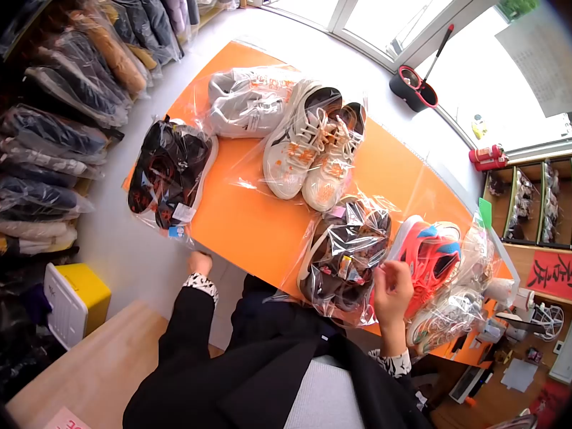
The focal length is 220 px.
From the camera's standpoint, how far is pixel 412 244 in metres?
0.479

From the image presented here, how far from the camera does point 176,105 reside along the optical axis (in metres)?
0.544

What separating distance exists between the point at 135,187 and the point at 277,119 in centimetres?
40.9

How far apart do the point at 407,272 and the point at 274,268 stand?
45.7 centimetres

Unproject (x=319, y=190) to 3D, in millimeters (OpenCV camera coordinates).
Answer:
(78, -57, 507)

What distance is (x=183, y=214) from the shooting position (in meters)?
0.503

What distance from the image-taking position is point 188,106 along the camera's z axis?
1.644 feet

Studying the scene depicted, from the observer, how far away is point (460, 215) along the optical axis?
67.6cm

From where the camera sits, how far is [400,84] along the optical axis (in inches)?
55.53

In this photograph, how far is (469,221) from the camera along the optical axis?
669 mm

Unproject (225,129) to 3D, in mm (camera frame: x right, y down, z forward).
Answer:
(-145, -207, 489)

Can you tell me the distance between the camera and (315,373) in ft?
0.789

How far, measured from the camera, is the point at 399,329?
0.323m

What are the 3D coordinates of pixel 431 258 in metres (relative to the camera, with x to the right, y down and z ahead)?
(0.378, 0.112, 0.467)

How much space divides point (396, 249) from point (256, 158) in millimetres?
433
